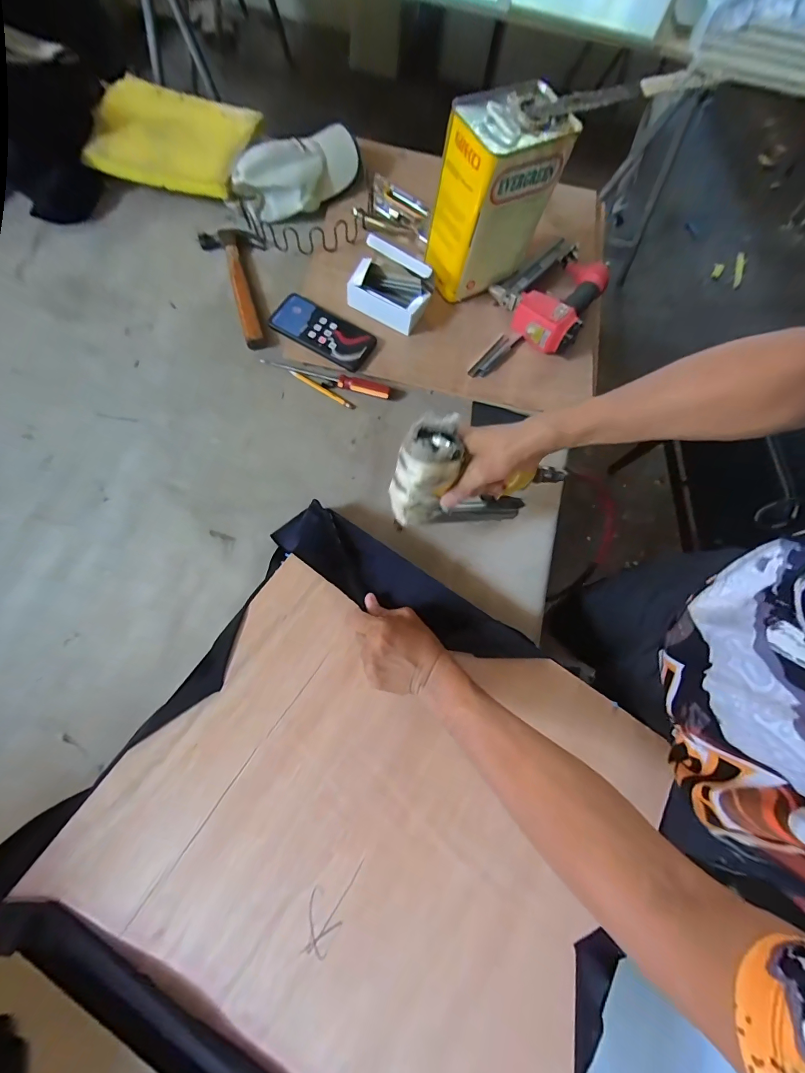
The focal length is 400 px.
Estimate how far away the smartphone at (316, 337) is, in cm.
65.7
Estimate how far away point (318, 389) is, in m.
0.653
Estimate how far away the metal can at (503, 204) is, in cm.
63.8
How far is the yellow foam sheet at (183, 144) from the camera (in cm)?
73.6
